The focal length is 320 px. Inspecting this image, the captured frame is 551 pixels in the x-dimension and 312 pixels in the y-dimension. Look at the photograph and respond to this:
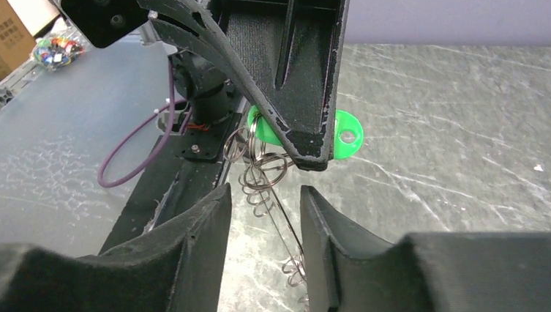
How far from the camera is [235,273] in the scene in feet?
1.233

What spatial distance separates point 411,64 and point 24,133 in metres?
0.746

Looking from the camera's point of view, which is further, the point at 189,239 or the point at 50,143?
the point at 50,143

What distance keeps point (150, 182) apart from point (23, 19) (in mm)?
2858

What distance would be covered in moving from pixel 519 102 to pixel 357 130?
1.791ft

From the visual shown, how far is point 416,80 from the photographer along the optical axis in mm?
583

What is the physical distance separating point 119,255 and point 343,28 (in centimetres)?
11.4

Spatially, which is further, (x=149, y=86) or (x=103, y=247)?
(x=149, y=86)

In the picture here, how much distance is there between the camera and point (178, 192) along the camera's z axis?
18.06 inches

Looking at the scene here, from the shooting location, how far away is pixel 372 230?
395 mm

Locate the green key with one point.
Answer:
(345, 135)

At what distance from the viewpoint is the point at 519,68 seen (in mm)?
578

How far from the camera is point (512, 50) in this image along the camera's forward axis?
2.026 feet

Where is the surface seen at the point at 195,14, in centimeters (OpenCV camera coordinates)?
(-3.4, -6.1, 13.6)

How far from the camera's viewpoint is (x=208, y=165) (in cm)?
49.0

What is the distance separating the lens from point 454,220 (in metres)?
0.392

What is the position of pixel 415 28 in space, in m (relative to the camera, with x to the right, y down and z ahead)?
(0.294, -0.268, 0.656)

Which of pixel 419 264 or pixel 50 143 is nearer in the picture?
pixel 419 264
